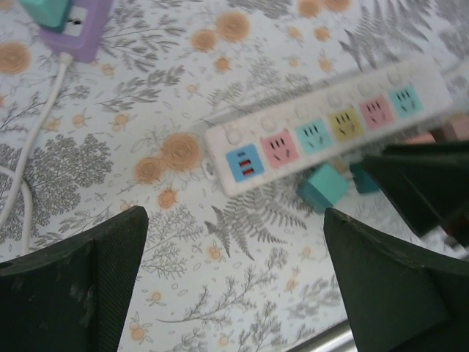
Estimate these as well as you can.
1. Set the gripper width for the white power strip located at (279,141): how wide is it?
To grasp the white power strip located at (279,141), the gripper must open about 7.7 centimeters.
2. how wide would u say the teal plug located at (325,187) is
The teal plug located at (325,187) measures 5.0 centimeters across.
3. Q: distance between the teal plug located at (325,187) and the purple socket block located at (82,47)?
The distance of the teal plug located at (325,187) from the purple socket block located at (82,47) is about 30.8 centimeters.
